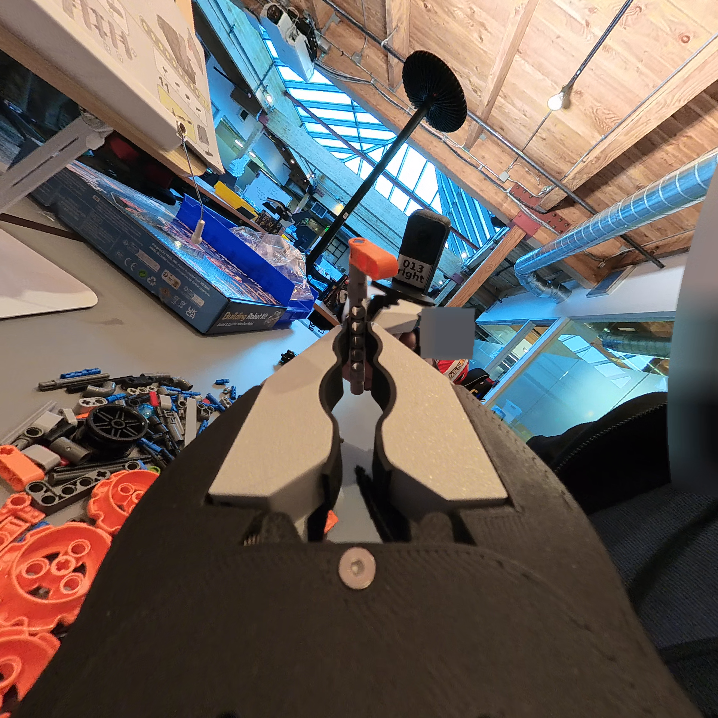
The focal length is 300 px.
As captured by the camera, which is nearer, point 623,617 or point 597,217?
point 623,617

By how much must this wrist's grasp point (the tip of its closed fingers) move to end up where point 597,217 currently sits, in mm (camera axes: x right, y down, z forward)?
(2104, -1237, 2507)

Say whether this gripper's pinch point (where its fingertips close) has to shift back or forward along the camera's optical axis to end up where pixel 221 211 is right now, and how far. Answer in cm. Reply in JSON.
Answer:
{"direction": "forward", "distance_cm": 234.9}

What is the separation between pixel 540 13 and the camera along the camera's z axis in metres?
2.37

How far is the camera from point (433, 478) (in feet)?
0.22

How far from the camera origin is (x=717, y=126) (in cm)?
219.5

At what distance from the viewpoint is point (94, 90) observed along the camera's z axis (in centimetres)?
18.7

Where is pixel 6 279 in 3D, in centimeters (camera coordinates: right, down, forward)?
(-27.3, -6.1, 23.3)

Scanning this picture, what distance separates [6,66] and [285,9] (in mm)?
2718

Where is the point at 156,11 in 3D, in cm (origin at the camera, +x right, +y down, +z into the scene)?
(-16.4, -28.2, 24.4)

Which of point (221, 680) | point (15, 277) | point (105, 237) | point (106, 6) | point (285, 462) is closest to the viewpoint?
point (221, 680)

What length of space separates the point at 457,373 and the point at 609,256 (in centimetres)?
316.3

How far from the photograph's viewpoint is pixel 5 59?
7.474 feet

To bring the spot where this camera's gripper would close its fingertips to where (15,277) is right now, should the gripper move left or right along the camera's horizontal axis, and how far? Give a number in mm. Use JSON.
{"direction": "left", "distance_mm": 276}

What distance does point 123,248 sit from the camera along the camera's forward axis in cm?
37.6

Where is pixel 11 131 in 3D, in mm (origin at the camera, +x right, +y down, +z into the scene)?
(-3029, -1985, 2628)

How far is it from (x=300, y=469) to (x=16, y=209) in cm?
48.5

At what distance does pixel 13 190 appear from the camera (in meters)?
0.24

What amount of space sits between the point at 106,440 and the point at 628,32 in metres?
3.67

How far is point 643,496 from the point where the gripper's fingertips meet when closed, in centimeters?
32.0

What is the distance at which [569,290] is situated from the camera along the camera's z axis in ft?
14.48

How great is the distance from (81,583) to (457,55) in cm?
464.1

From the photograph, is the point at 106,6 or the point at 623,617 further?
the point at 106,6

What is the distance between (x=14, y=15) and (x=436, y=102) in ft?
6.14

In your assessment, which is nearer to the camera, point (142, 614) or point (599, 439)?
point (142, 614)

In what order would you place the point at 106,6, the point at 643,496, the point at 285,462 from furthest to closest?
the point at 643,496 > the point at 106,6 > the point at 285,462

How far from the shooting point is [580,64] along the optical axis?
97.65 inches
